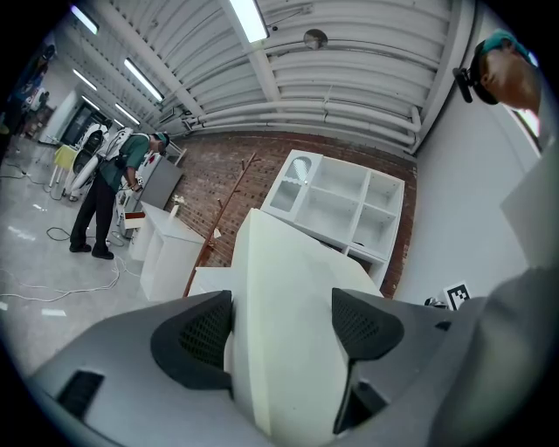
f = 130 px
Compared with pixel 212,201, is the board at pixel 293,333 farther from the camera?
no

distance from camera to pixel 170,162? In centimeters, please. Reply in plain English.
From where the picture was taken, pixel 170,162 is about 179.8cm away.

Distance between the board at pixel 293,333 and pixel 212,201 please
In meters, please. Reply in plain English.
In the real scene, the board at pixel 293,333 and pixel 212,201 are separated by 1.929m, point to point.

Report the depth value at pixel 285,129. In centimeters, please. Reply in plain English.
Relative to the camera, pixel 285,129 sits at a depth of 169.1cm.

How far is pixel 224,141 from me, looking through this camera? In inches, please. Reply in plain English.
The distance between the lens and pixel 224,141 is 81.4in.

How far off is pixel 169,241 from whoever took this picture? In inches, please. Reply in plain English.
The distance between the lens and pixel 169,241 is 37.4in.

